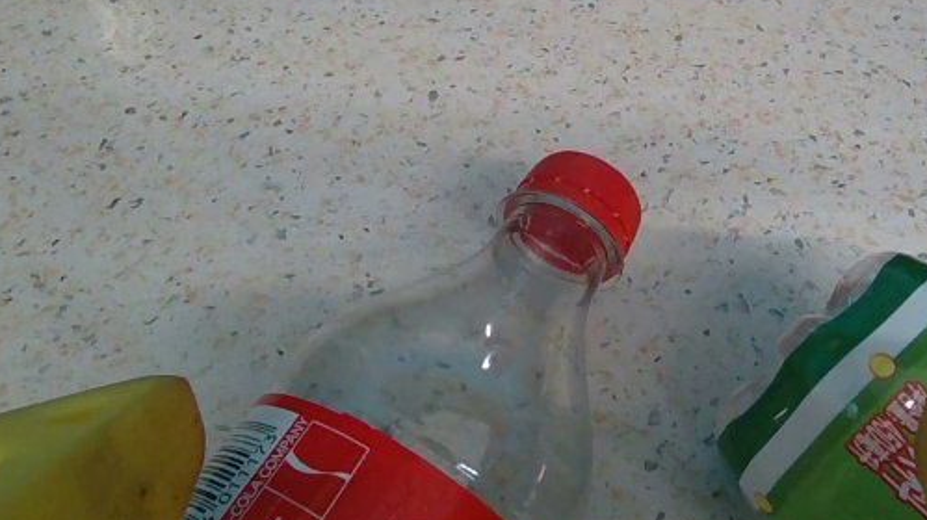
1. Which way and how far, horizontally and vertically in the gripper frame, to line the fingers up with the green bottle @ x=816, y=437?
right: 0.044 m, down: 0.024 m
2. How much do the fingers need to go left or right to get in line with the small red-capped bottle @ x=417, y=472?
left: 0.020 m
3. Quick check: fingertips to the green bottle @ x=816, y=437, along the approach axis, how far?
0.019 m
